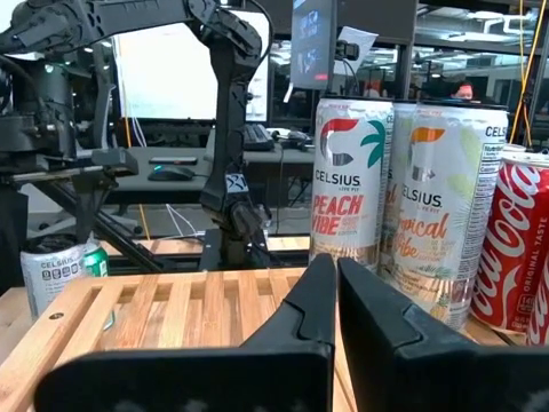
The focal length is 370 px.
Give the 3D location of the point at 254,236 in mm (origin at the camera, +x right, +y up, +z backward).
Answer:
(-35, -56, -691)

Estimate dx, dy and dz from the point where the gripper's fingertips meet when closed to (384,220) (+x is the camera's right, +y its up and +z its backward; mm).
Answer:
(72, 6, -197)

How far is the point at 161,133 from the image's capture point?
3489mm

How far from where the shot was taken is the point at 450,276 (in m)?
0.23

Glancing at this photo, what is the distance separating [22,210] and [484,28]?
4.42 metres

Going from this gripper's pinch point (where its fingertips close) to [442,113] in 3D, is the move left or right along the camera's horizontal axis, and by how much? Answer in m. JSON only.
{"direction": "right", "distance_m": 0.076}

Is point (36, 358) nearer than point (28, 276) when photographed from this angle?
Yes

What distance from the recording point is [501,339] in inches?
9.58

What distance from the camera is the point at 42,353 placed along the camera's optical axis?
24.0cm

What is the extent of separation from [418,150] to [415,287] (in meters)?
0.09

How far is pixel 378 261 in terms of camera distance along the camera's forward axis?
0.31 m

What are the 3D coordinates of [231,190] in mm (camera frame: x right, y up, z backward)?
(-70, 26, -631)

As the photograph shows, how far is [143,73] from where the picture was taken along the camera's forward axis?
3.33m

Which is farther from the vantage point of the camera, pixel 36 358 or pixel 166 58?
pixel 166 58

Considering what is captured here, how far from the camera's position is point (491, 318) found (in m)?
0.25

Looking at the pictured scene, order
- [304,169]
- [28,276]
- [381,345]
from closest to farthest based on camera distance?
[381,345], [28,276], [304,169]

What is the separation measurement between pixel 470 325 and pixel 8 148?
0.46 meters

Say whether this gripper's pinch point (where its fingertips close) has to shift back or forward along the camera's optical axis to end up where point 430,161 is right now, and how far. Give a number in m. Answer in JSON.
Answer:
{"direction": "forward", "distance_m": 0.106}

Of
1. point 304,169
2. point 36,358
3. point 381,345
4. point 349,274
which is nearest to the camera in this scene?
point 381,345

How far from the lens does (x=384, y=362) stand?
0.06 metres

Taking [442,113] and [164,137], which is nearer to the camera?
[442,113]

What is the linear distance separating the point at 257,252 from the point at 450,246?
49.8cm

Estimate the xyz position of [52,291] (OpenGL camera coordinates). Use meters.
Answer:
(-0.234, -0.090, -0.413)

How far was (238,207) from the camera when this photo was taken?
633mm

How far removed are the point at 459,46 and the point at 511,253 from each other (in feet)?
13.80

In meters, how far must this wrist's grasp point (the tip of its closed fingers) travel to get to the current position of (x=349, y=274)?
0.02

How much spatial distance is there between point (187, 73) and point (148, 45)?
38.0cm
